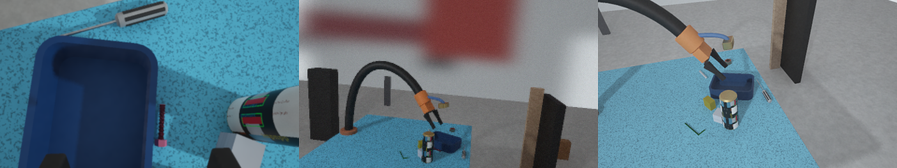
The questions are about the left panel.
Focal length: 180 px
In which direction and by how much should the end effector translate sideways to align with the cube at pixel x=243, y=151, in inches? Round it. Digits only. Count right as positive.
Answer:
4
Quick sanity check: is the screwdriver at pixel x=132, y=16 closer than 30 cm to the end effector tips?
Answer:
yes
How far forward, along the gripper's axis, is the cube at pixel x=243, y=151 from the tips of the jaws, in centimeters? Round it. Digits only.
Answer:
6
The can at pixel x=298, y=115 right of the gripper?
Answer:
yes
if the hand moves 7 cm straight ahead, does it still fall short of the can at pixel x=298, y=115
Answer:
no
